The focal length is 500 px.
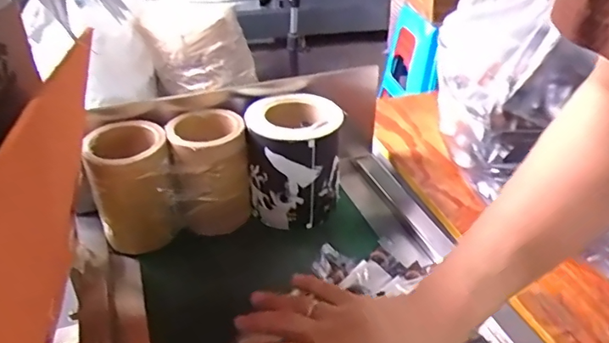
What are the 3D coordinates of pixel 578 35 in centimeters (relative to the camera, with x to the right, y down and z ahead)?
(17.1, -8.5, 31.5)

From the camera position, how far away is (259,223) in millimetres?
680

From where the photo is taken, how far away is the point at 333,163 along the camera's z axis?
2.135ft

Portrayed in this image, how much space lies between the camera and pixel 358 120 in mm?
808

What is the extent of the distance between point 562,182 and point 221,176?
1.264 ft

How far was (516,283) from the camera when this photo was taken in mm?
337

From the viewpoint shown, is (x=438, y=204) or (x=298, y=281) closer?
(x=298, y=281)

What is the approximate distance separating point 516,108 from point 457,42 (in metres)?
0.160

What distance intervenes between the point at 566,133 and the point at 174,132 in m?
0.423

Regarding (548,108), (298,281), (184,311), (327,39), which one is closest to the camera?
(298,281)

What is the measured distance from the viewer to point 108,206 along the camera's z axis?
0.588m

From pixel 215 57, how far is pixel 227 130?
1.299m

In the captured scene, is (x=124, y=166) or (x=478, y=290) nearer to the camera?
(x=478, y=290)

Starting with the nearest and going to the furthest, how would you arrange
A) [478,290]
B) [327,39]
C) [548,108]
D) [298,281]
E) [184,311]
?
[478,290] → [298,281] → [548,108] → [184,311] → [327,39]

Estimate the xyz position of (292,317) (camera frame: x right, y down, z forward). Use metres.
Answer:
(-0.010, 0.113, 0.391)

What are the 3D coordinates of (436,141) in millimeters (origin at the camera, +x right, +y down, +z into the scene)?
(269, -62, 1031)

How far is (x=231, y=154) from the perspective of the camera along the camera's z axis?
60.4 centimetres

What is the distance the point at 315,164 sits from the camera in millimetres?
620

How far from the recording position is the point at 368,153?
31.49 inches

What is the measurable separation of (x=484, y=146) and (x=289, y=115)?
0.241 meters

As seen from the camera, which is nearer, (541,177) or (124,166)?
(541,177)

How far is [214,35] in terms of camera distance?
1.769m

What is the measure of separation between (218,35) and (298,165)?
1.292 m
